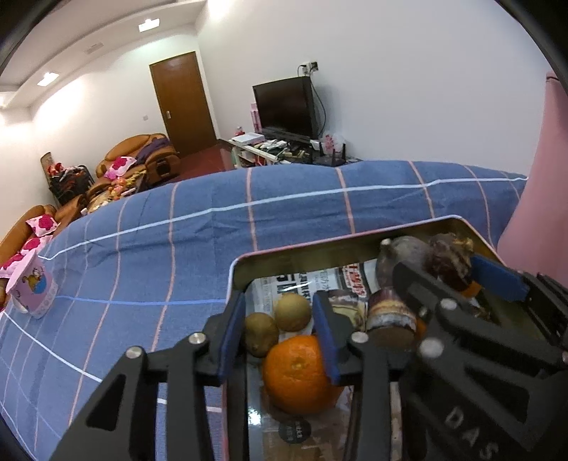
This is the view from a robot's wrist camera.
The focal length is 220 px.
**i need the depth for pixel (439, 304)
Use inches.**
2.4 inches

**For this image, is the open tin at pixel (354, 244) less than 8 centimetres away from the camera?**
Nope

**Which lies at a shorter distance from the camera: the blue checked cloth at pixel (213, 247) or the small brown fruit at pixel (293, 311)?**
The small brown fruit

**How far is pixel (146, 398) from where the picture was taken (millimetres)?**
45 millimetres

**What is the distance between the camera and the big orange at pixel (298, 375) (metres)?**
0.091 metres

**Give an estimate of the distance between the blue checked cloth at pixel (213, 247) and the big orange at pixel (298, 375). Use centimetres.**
14.4 centimetres

